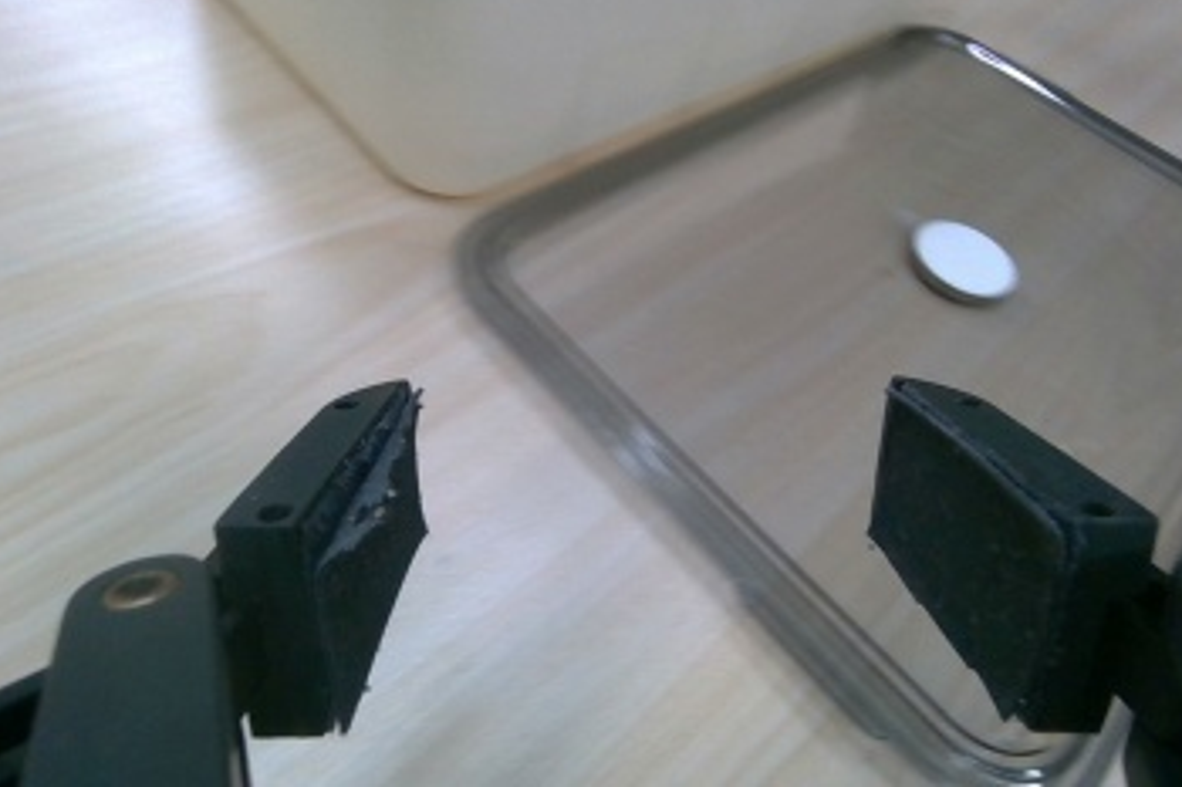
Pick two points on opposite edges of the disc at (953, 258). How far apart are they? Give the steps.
Real size ≈ 3.9 cm
Opposite edges: (910, 230), (1009, 295)
Size in the image = √((1009 - 910)² + (295 - 230)²) = 118 px
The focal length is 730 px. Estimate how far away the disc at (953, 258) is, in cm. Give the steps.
Distance from the camera = focal length × real size / size in the image = 730 × 3.9 / 118 = 24.1 cm
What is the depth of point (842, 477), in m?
0.198
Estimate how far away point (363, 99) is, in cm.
21.9
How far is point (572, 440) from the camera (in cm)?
19.0
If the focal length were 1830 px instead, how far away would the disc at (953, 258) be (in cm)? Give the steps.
Distance from the camera = focal length × real size / size in the image = 1830 × 3.9 / 118 = 60.5 cm
